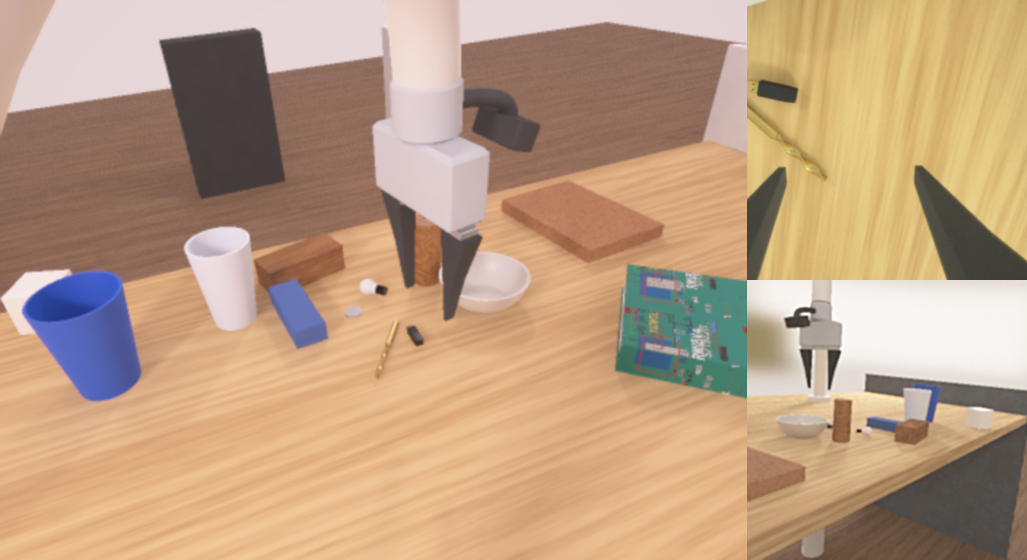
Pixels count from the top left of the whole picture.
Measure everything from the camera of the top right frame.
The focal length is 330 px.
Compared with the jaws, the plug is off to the left.
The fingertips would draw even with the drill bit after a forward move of 8 cm.
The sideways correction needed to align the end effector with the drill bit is 5 cm left.
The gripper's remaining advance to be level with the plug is 8 cm.
